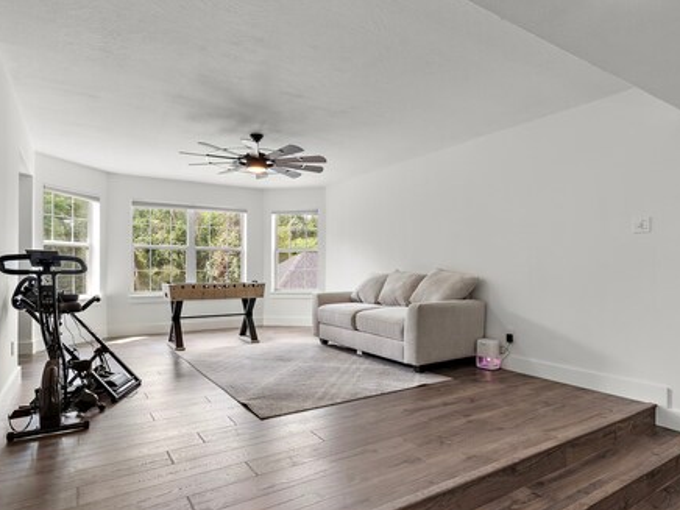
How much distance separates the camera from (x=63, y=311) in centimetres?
306

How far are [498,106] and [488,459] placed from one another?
272cm

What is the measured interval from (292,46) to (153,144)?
9.19ft

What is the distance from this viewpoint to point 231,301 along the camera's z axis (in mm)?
7345

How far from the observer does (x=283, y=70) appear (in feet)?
10.2

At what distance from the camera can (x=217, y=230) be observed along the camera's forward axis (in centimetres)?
747

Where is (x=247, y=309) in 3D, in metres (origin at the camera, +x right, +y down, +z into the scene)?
(-1.18, 0.72, 5.92)

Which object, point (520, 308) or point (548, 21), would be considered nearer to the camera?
point (548, 21)

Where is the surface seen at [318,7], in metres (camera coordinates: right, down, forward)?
(-0.10, -1.26, 2.33)

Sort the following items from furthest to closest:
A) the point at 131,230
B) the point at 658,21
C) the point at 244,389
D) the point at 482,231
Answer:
the point at 131,230 > the point at 482,231 > the point at 244,389 > the point at 658,21

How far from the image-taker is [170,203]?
7.03m

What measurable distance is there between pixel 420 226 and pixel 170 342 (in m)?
3.43

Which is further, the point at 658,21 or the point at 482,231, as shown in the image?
the point at 482,231

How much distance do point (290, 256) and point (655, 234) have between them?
18.7 feet

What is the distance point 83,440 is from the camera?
2.62m

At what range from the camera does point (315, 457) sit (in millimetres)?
2281

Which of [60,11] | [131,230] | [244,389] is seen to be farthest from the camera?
[131,230]

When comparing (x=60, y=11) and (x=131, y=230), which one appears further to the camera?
(x=131, y=230)

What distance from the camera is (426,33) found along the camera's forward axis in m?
2.55

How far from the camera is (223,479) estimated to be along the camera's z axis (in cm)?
208

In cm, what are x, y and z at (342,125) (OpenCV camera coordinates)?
(4, -122, 427)

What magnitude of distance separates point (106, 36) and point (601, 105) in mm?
3425

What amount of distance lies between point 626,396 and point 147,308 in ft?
20.3
